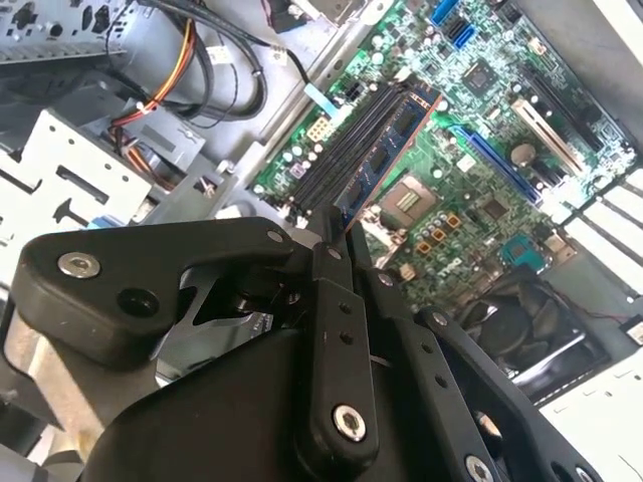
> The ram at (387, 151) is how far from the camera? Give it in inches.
Approx. 5.8 in
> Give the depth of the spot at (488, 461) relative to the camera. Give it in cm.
Approx. 6.6 cm
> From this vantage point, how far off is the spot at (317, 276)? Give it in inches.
Approx. 4.0 in
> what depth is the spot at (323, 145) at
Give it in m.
Approx. 0.335 m
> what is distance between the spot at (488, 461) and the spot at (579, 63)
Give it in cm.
Approx. 32.3 cm
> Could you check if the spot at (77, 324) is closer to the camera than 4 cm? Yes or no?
No
